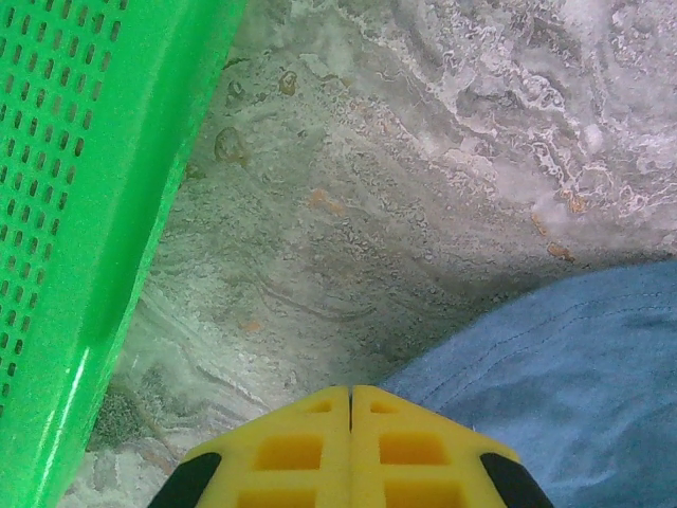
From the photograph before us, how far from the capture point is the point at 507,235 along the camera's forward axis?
6.52 inches

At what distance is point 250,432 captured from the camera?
0.070m

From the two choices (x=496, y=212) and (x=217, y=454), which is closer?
(x=217, y=454)

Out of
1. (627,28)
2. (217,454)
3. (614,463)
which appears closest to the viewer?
(217,454)

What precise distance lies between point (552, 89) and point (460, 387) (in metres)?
0.121

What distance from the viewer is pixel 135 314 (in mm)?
183

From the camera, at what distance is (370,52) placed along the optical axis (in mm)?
156

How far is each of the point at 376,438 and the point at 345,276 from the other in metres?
0.105

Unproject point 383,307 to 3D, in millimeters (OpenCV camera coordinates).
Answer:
(17, 22, 175)

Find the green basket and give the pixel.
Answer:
[85,212]

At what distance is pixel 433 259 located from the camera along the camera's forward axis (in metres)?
0.169

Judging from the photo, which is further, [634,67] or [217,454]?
[634,67]

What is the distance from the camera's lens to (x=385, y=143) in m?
0.162

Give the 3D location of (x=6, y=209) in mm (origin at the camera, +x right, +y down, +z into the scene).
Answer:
(-140, -19, 171)

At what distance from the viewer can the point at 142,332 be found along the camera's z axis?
0.184 m

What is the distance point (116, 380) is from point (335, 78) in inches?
6.47

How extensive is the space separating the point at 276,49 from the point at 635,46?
13.2 cm

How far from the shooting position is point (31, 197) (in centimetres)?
16.9
